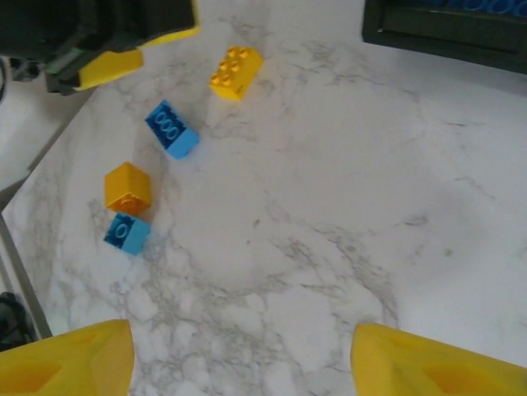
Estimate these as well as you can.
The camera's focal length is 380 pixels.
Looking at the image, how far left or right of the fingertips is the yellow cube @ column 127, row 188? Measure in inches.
Left 4.2 inches
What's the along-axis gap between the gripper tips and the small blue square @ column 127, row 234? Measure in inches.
8.9 inches
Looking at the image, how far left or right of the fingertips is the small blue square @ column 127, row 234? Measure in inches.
Left 4.1 inches
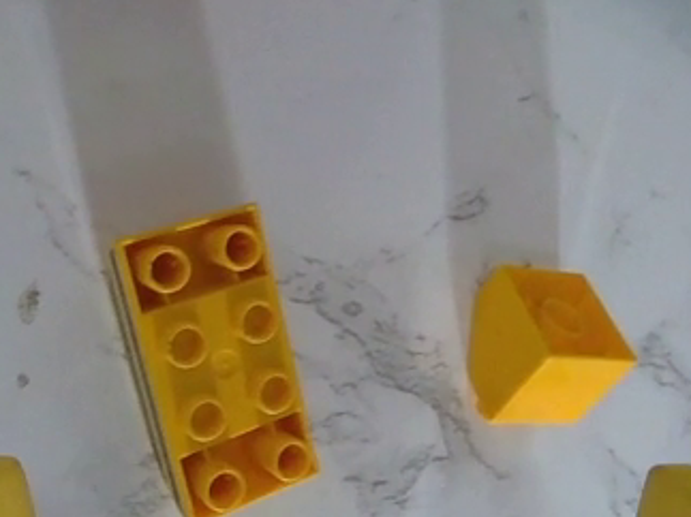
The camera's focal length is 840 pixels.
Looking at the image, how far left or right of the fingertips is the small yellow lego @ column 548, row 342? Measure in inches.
Right 2.1 inches
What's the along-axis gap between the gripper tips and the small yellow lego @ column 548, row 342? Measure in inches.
4.0 inches
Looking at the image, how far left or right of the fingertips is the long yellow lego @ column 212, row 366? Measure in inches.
Left 1.0 inches
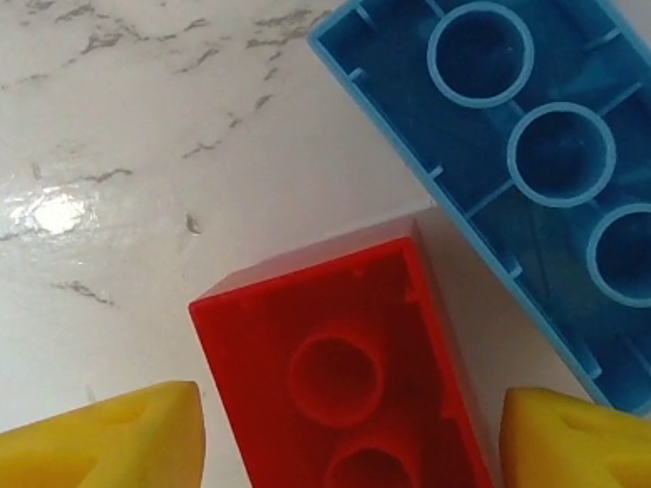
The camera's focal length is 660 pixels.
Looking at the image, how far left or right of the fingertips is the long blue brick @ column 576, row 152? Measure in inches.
Right 1.2 inches
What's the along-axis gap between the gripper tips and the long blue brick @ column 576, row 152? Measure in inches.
0.4 inches
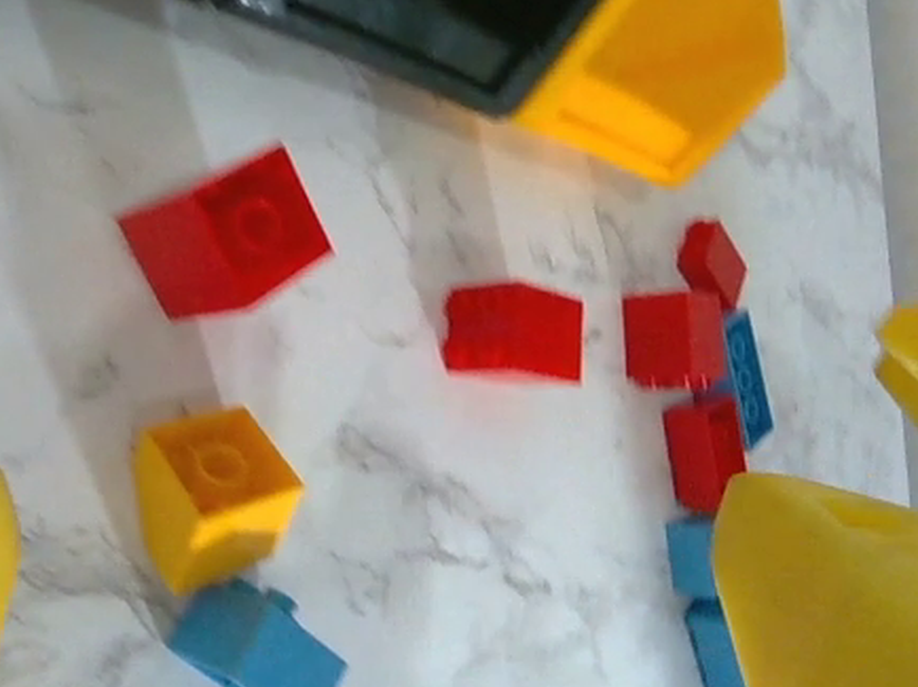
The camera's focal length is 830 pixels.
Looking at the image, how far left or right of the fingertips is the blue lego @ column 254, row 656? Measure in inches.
Left 1.0 inches
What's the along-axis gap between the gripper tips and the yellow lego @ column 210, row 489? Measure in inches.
3.1 inches
